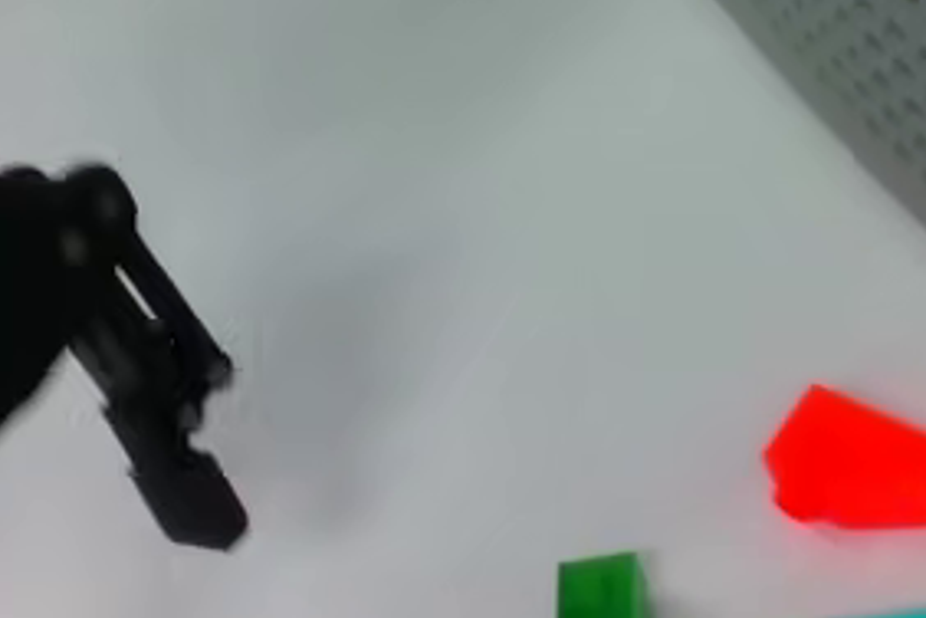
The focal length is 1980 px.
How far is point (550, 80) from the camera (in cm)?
49.9
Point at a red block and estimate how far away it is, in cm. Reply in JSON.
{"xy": [852, 465], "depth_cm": 37.4}
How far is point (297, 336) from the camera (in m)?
0.47
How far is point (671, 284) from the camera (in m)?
0.44
